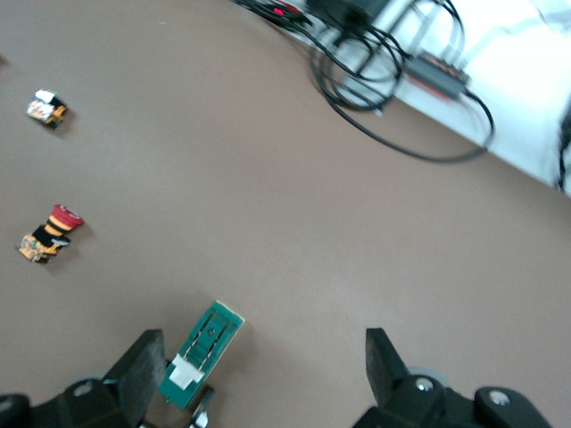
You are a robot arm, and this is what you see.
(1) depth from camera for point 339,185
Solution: about 49.6 cm
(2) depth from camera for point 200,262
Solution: about 46.6 cm
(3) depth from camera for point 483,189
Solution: about 49.4 cm
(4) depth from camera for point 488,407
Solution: about 9.2 cm
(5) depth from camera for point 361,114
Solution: about 52.3 cm
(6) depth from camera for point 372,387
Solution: about 13.9 cm
